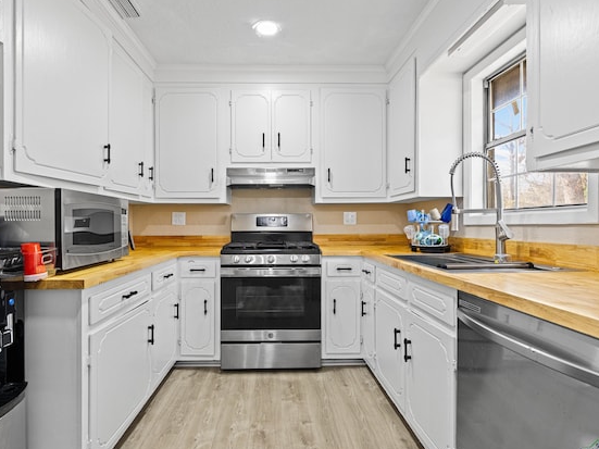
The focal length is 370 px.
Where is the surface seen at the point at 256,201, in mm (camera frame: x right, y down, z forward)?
(-400, -207, 3365)

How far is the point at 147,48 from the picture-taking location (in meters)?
2.72

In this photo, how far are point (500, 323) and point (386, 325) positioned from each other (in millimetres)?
1156

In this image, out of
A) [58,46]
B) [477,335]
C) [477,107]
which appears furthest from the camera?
[477,107]

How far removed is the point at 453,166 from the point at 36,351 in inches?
82.0

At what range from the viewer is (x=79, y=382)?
1397 mm

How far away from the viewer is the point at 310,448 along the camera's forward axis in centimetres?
183

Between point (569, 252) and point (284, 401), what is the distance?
171cm

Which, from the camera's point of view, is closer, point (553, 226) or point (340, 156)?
point (553, 226)

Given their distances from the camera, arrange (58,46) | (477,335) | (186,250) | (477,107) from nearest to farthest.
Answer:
(477,335) < (58,46) < (477,107) < (186,250)

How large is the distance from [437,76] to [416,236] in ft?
3.52

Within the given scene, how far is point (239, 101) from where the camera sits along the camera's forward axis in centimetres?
306

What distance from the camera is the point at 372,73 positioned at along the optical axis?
3.13 meters

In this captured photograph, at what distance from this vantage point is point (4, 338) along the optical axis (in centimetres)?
123

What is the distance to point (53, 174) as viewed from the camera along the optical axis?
1650 mm

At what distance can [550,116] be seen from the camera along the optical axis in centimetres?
131

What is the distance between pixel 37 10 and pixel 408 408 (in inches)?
99.4

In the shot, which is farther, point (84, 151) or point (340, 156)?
point (340, 156)

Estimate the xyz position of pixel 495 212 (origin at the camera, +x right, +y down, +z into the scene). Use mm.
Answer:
(1048, -63, 2047)

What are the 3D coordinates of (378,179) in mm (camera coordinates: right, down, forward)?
(666, -376, 3172)

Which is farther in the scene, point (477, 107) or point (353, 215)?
point (353, 215)

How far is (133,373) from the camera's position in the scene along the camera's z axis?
187 centimetres

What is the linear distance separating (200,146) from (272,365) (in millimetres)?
1841
